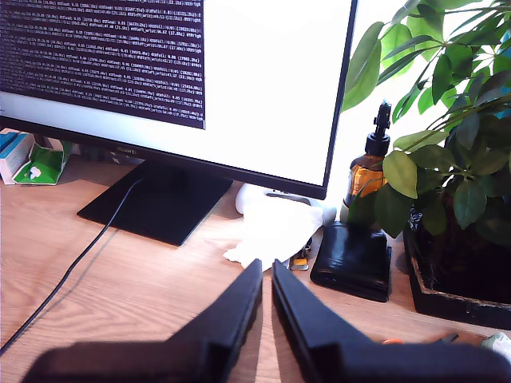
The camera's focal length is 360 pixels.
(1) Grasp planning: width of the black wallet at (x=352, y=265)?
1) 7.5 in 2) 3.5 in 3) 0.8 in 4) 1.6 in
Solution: 2) 3.5 in
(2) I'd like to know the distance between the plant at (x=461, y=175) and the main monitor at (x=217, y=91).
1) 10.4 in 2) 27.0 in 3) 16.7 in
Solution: 1) 10.4 in
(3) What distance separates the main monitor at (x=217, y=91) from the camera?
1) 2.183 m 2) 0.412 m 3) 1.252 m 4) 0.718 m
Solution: 2) 0.412 m
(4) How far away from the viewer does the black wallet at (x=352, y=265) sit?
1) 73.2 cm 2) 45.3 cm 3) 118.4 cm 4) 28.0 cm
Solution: 2) 45.3 cm
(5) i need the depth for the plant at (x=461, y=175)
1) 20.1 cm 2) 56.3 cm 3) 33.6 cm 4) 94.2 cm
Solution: 3) 33.6 cm
